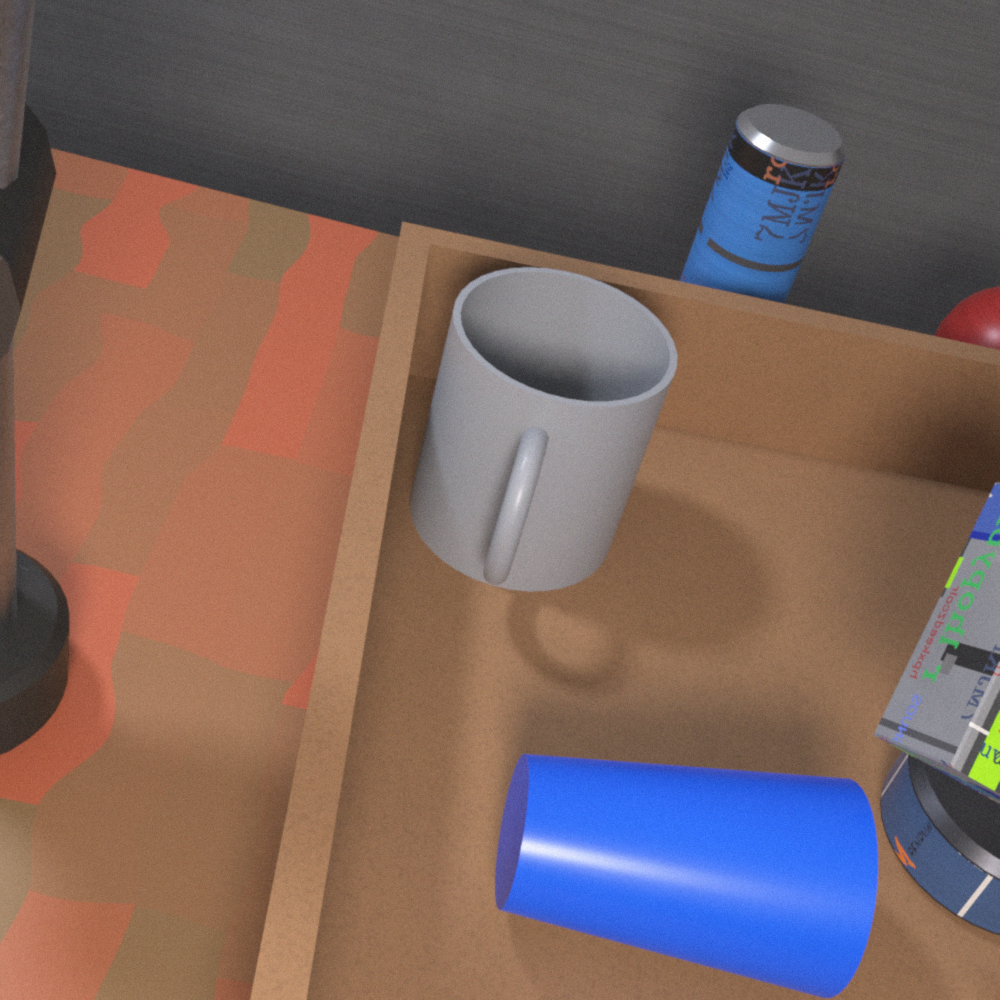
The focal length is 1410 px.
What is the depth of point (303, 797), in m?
0.395
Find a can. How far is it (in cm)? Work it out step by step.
Position in the image: (765, 202)
Edges: (714, 186), (817, 222)
Span in the image = sqrt((817 - 714)^2 + (222 - 186)^2) = 109 px
Physical span ≈ 5.1 cm
Distance = focal length * physical span / span in the image = 1410 * 5.1 / 109 = 66.0 cm
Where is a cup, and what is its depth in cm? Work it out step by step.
Position in the image: (696, 864)
Edges: (497, 850), (876, 892)
Span in the image = sqrt((876 - 497)^2 + (892 - 850)^2) = 381 px
Physical span ≈ 11.8 cm
Distance = focal length * physical span / span in the image = 1410 * 11.8 / 381 = 43.7 cm
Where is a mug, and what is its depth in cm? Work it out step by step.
Position in the image: (536, 428)
Edges: (431, 403), (643, 456)
Span in the image = sqrt((643 - 431)^2 + (456 - 403)^2) = 219 px
Physical span ≈ 8.6 cm
Distance = focal length * physical span / span in the image = 1410 * 8.6 / 219 = 55.4 cm
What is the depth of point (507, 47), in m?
0.991
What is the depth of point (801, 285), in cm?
108.4
